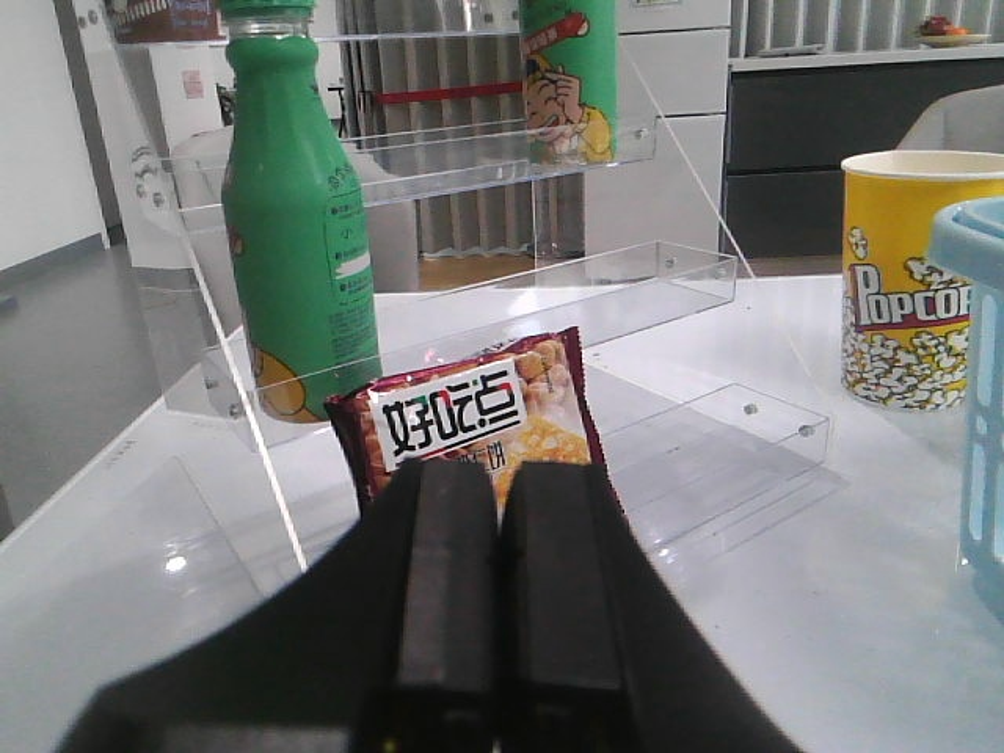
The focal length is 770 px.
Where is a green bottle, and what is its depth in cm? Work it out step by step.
Pixel: (294, 212)
Edge pixels: (226, 218), (361, 195)
Apparent size = √((361 − 226)² + (218 − 195)²) = 137 px
Actual size ≈ 6.4 cm
Distance = focal length × actual size ÷ apparent size = 770 × 6.4 ÷ 137 = 36.0 cm
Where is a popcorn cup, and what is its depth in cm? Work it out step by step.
Pixel: (904, 305)
Edge pixels: (923, 151), (923, 410)
Apparent size = 410 − 151 = 259 px
Actual size ≈ 19.8 cm
Distance = focal length × actual size ÷ apparent size = 770 × 19.8 ÷ 259 = 58.9 cm
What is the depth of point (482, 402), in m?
0.380
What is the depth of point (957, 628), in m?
0.371
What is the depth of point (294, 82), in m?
0.348
